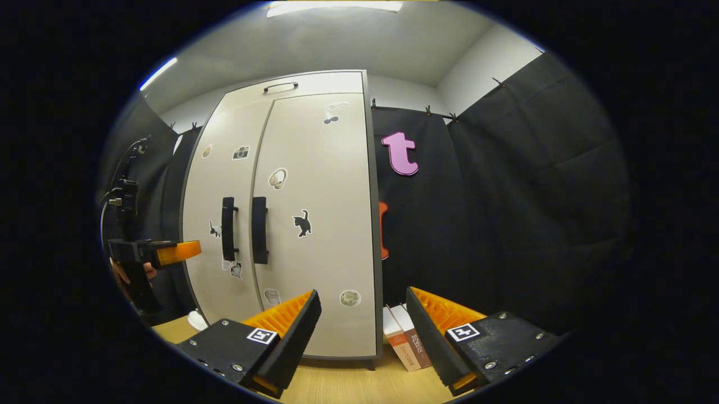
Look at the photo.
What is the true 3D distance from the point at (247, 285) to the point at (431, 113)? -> Approx. 135.5 centimeters.
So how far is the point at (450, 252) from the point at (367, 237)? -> Approx. 68.3 centimeters.
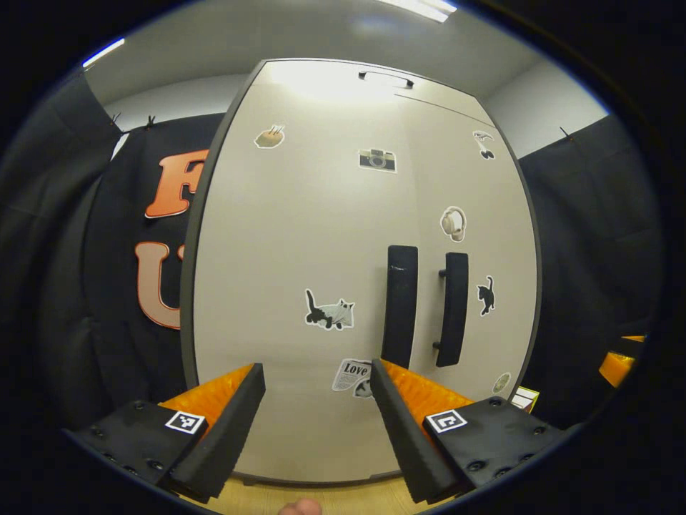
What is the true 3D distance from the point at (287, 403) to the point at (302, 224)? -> Approx. 22.4 centimeters.
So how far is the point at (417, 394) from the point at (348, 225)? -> Approx. 19.5 centimeters.
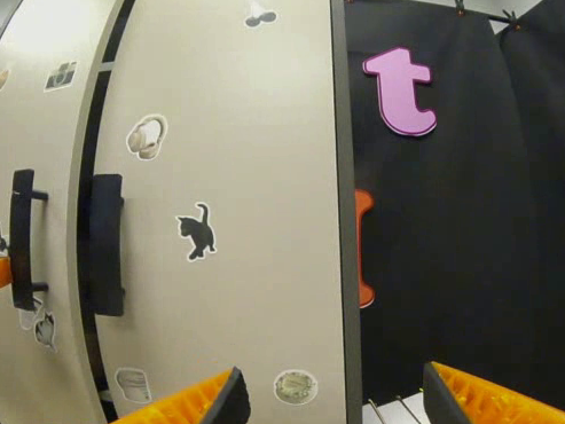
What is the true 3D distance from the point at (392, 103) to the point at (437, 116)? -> Approx. 12.8 centimeters.
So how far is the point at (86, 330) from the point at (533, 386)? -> Approx. 102.4 centimeters.
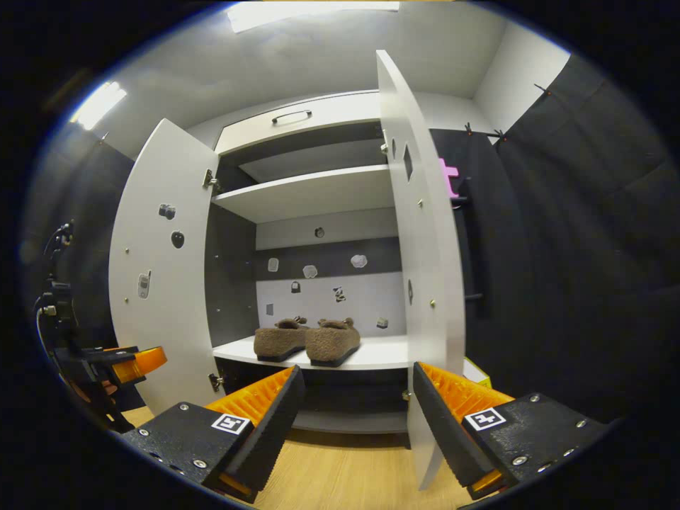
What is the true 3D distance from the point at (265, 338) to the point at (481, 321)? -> Approx. 75.5 centimeters.
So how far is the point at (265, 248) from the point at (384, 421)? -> Approx. 71.2 centimeters.
